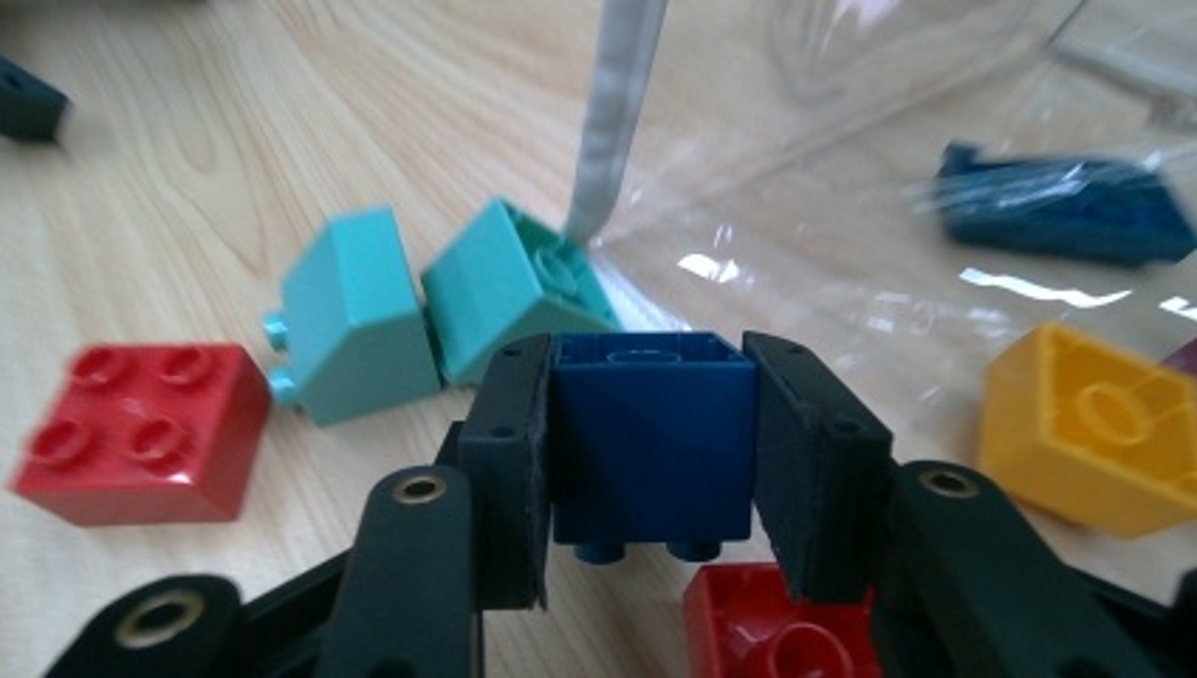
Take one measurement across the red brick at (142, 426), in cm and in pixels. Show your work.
Physical size ≈ 3.5 cm
Opposite edges: (142, 346), (142, 524)
Size in pixels = 524 - 346 = 178 px
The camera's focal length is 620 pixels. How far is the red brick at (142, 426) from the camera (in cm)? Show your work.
Distance = focal length · physical size / size in pixels = 620 · 3.5 / 178 = 12.2 cm
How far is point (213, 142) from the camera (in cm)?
19.3
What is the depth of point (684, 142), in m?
0.205
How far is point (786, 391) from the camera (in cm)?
7.8
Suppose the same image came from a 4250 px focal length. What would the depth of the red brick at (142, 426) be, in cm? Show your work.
Distance = focal length · physical size / size in pixels = 4250 · 3.5 / 178 = 83.6 cm
